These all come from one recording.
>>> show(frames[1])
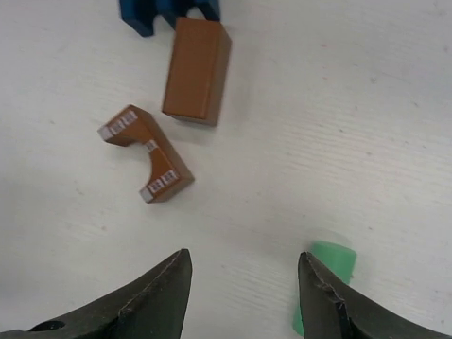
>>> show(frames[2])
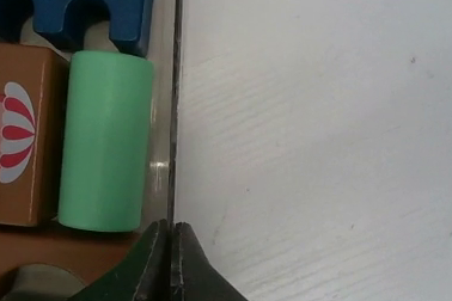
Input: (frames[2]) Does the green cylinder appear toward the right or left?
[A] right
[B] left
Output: B
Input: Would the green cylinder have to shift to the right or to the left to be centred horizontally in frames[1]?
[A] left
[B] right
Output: A
